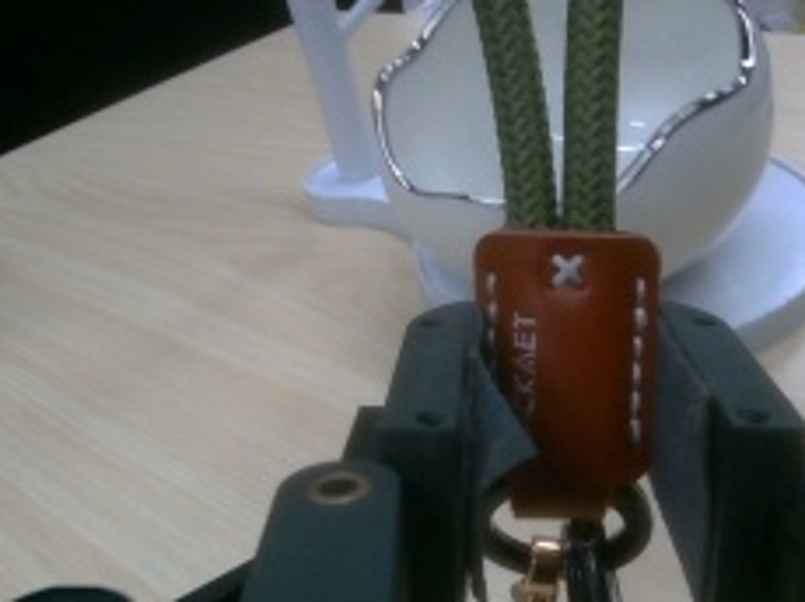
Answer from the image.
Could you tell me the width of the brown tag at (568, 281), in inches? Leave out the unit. 0.7
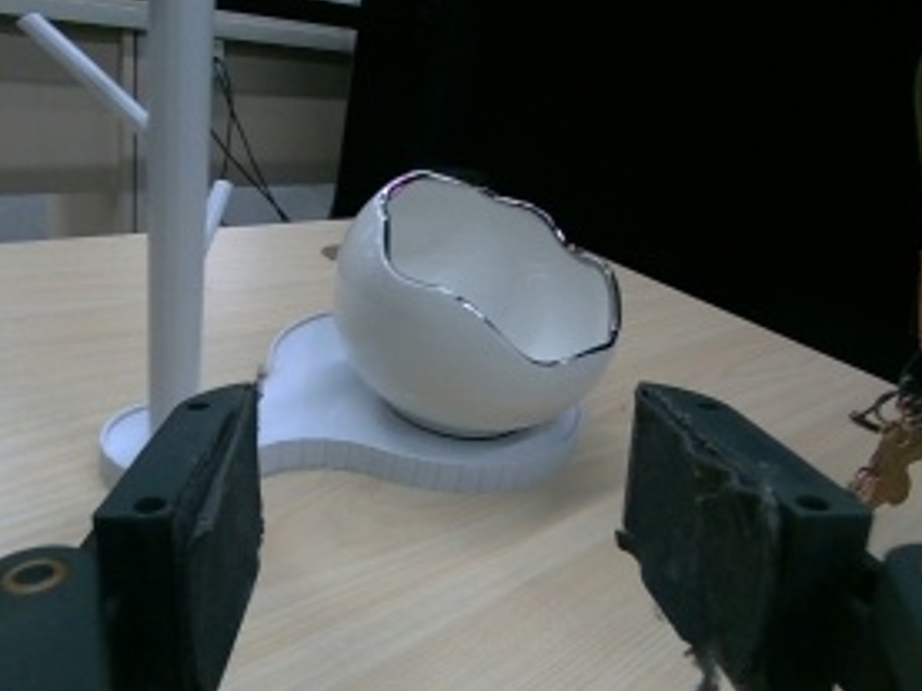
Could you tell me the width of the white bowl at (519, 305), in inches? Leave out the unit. 4.9
